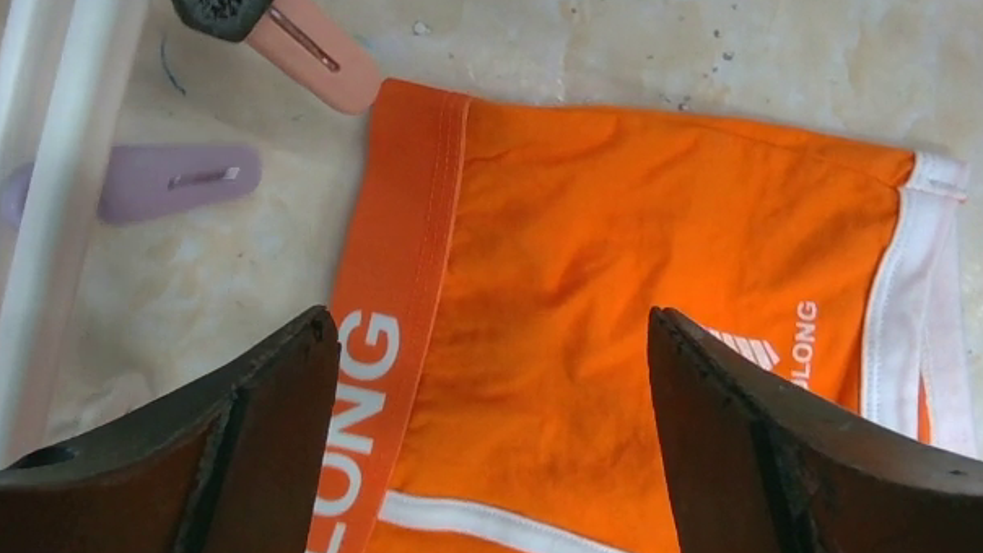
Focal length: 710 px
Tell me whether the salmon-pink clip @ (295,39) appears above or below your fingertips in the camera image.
Above.

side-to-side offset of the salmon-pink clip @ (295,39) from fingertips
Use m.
0.041 m to the left.

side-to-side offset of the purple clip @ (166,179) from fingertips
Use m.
0.093 m to the left.

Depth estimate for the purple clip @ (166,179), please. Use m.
About 0.201 m.

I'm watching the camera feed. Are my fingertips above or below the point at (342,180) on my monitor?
Below.

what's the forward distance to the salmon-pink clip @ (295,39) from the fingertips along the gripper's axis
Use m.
About 0.045 m.

